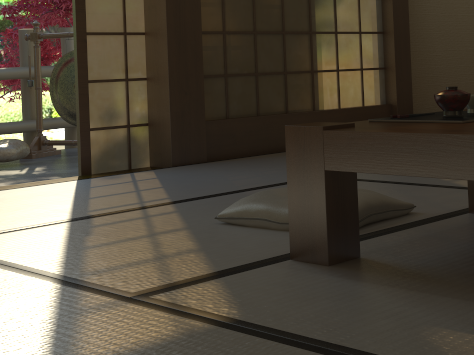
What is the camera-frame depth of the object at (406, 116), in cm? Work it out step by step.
Edges: (390, 118), (421, 115)
True span parallel to the image plane ≈ 9.0 cm
Span in the image = √((421 − 390)² + (118 − 115)²) = 31 px
Focal length ≈ 890 px
Distance = focal length × true span ÷ span in the image = 890 × 9.0 ÷ 31 = 258.4 cm
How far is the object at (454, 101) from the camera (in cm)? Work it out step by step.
Edges: (434, 97), (470, 97)
True span parallel to the image plane ≈ 10.2 cm
Span in the image = 470 − 434 = 36 px
Distance = focal length × true span ÷ span in the image = 890 × 10.2 ÷ 36 = 252.2 cm
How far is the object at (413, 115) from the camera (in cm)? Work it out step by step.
Edges: (392, 118), (438, 114)
True span parallel to the image plane ≈ 13.4 cm
Span in the image = √((438 − 392)² + (118 − 114)²) = 46 px
Distance = focal length × true span ÷ span in the image = 890 × 13.4 ÷ 46 = 259.3 cm
